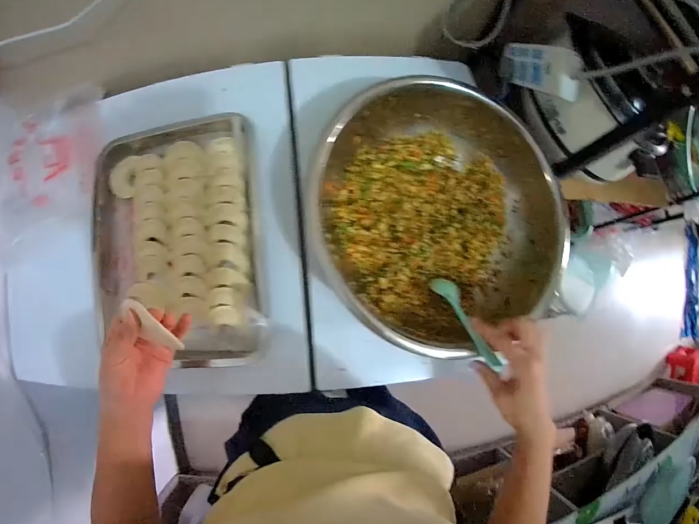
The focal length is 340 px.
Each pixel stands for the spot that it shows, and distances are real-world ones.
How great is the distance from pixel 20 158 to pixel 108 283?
315 millimetres

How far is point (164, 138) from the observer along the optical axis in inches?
17.09

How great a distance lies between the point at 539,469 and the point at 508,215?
0.359 m

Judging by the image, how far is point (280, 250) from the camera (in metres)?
0.475

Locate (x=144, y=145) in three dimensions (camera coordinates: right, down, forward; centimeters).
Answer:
(-30.2, -18.3, 42.9)

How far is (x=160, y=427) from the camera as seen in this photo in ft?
3.498

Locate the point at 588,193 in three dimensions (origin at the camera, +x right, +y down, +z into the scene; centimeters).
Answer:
(44.3, -12.7, 50.2)

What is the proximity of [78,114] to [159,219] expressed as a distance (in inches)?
11.46

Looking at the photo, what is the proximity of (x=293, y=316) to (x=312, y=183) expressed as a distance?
0.640ft

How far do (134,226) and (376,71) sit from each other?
0.468 meters

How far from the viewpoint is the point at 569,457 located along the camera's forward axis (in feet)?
3.768

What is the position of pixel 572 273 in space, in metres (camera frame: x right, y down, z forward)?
(0.946, 0.037, 1.216)

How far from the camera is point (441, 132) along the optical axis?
496 millimetres

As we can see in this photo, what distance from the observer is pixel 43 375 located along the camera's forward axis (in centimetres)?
43.2

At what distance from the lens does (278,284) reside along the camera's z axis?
0.478m

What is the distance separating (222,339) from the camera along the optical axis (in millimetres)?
441

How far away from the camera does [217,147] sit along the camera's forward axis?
452 millimetres
